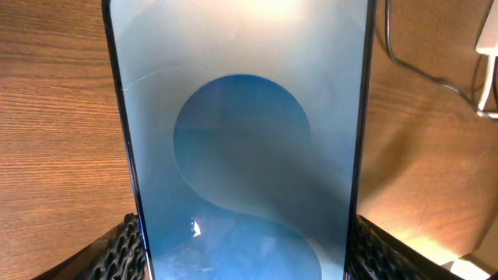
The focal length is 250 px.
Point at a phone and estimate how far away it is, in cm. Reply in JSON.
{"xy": [241, 71], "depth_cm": 7.4}
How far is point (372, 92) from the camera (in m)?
0.311
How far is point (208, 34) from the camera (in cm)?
7.1
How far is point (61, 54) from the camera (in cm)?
16.7
